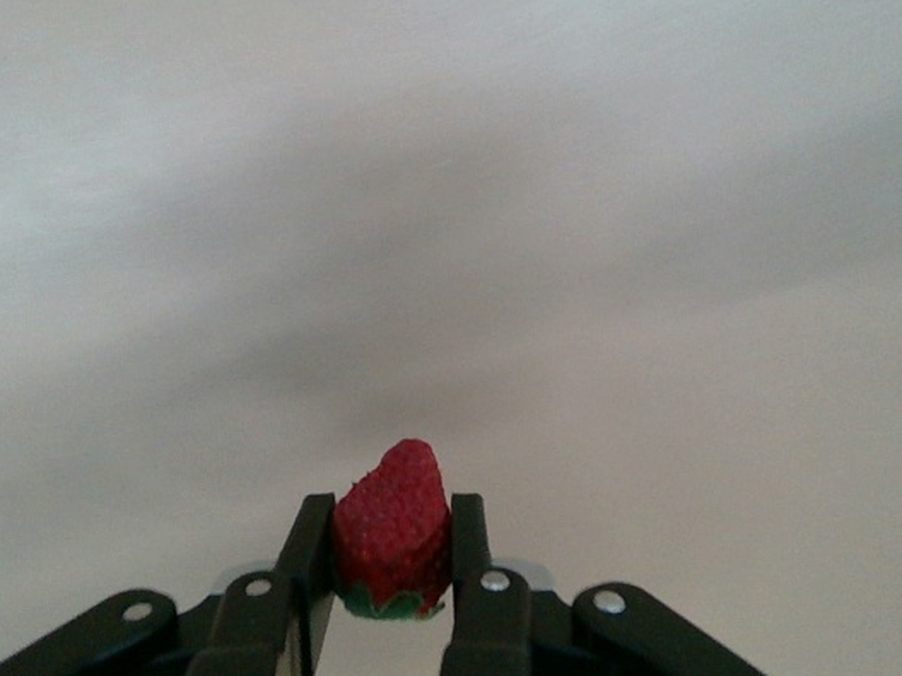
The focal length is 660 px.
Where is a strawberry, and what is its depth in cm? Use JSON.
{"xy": [392, 523], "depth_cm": 13.7}
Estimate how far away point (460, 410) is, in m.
0.292
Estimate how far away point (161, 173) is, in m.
0.263
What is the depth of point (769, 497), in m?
0.295
